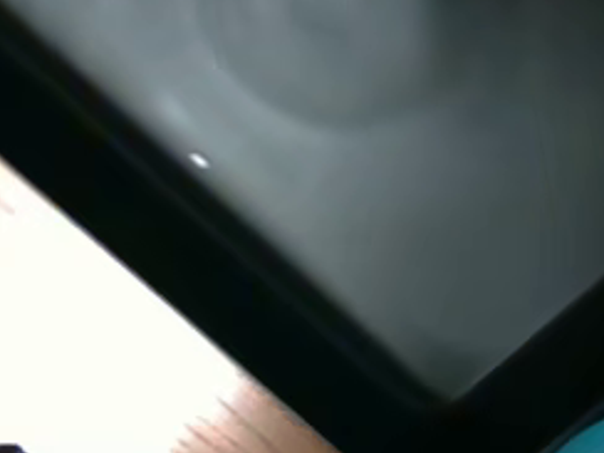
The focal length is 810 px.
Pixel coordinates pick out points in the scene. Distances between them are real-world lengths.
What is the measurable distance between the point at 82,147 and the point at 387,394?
0.413 ft

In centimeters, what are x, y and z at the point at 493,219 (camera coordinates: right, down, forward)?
(6.1, -0.2, 25.1)

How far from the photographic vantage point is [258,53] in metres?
0.242

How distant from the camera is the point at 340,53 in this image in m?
0.240

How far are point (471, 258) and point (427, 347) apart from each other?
3.5cm

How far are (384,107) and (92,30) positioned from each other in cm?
9.0

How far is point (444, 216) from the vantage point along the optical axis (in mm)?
252

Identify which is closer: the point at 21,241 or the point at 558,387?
the point at 558,387

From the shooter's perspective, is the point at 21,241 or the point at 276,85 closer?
the point at 276,85

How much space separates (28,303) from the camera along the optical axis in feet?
0.908

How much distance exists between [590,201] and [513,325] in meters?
0.048

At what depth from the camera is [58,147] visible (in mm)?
244

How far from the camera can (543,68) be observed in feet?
0.770

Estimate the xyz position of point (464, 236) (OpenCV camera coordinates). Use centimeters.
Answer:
(5.2, 0.3, 25.4)

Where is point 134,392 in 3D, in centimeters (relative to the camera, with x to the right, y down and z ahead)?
(-5.6, 5.6, 28.4)

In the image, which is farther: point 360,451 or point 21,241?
point 21,241

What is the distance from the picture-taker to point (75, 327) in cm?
27.8

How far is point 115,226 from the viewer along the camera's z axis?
0.784ft

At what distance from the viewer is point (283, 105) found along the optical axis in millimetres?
246

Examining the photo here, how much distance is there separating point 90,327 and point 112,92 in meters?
0.080

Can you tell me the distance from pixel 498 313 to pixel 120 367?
129 millimetres
